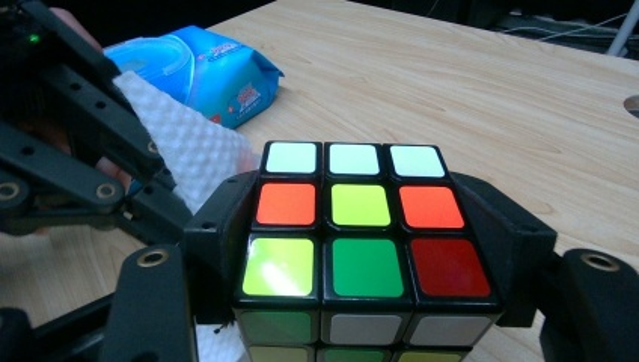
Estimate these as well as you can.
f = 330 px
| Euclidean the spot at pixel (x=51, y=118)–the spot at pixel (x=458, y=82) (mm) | 337 |
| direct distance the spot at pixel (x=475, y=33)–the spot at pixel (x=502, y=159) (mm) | 241 |
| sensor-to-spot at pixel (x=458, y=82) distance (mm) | 339 |
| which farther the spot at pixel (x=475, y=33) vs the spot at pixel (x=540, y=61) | spot at pixel (x=475, y=33) |
